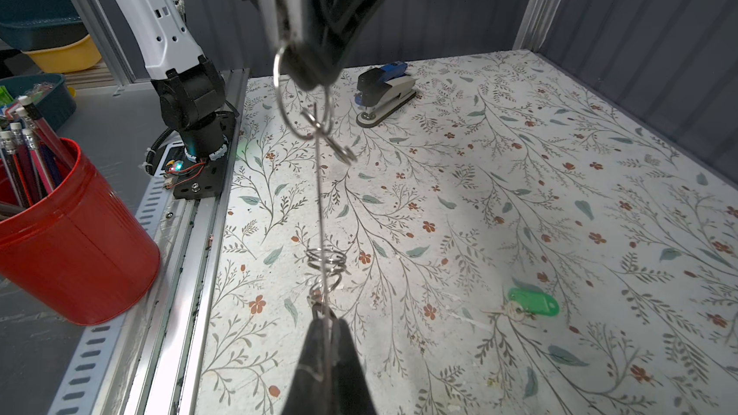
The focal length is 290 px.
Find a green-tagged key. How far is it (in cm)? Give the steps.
Position in the image: (538, 302)
Endpoints: (508, 298), (558, 306)
Apparent span = sqrt((558 - 508)**2 + (306 - 298)**2) = 51 px
Actual span ~ 5.0 cm
Depth = focal length * actual span / apparent span = 290 * 5.0 / 51 = 28.4 cm
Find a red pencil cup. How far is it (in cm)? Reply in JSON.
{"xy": [74, 250], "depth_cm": 25.7}
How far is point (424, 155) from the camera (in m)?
0.482
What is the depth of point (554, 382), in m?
0.261
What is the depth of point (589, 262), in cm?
34.0
